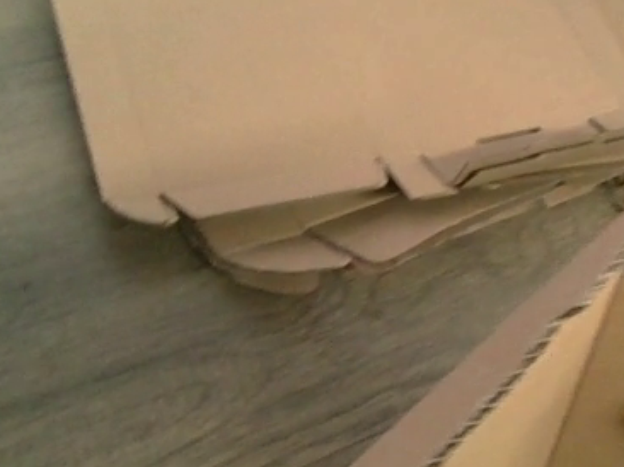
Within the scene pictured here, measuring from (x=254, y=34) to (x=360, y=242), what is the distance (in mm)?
166

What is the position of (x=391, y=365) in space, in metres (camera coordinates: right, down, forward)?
(0.045, 0.075, 0.371)

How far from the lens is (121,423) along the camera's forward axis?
1.060 ft

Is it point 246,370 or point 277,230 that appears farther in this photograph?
point 277,230

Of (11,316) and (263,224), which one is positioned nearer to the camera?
(11,316)

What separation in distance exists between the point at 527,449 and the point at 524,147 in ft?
0.701

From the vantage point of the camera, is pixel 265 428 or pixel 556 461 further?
pixel 265 428

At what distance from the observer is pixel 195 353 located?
351mm

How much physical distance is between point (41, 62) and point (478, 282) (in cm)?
30.9

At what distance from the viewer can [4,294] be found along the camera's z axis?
34.9 centimetres

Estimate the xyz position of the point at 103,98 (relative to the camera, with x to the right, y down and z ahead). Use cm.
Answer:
(-11.9, -7.7, 40.1)

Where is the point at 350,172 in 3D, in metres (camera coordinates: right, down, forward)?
(0.023, -0.035, 0.398)

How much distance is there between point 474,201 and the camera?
1.338ft

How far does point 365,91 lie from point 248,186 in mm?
115

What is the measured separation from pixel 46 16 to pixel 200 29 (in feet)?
0.345

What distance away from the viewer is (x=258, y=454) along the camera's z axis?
328mm

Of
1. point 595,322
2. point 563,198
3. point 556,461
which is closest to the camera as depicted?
point 595,322

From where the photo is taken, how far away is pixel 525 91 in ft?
1.523

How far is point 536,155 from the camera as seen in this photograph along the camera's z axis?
387 mm

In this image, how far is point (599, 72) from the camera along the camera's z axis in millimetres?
483

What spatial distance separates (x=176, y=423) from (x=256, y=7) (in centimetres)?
28.6

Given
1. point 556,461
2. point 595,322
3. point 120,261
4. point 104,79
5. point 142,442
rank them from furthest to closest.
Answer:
point 104,79 > point 120,261 > point 142,442 > point 556,461 > point 595,322

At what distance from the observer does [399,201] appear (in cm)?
41.5
